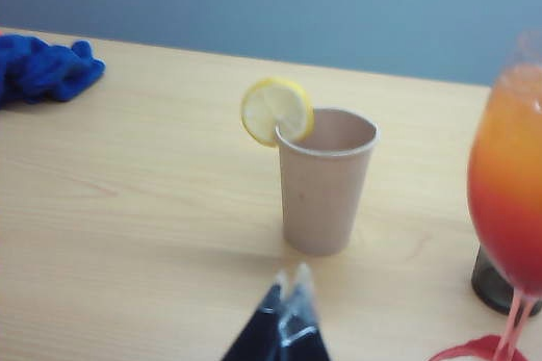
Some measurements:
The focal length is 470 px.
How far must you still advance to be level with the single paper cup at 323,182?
About 0.188 metres
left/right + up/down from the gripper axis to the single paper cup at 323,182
Right: 0.002 metres / down: 0.112 metres
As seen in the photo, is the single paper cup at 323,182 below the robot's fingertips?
No
